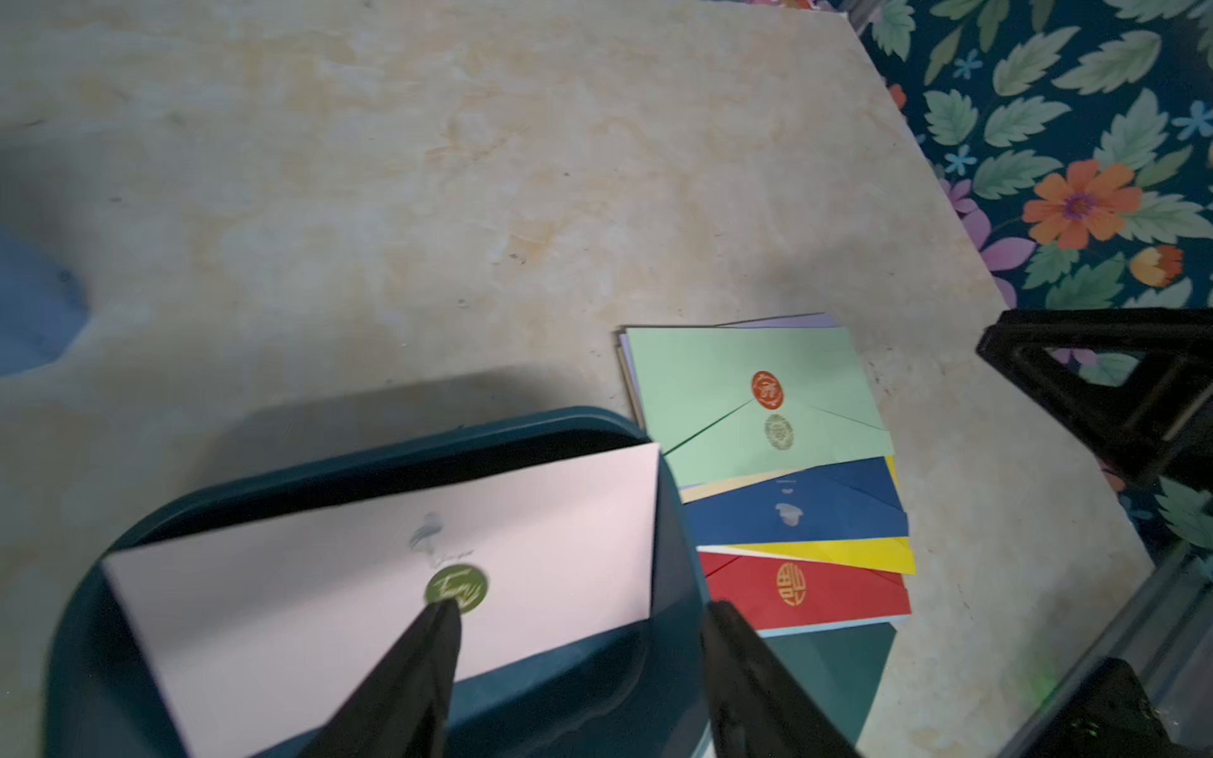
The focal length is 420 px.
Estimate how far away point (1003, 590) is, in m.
0.364
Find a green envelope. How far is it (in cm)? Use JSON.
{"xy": [755, 401], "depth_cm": 32.7}
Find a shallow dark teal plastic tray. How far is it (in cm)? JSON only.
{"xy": [608, 696], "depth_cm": 23.4}
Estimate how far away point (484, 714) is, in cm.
21.8
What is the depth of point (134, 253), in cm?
23.7
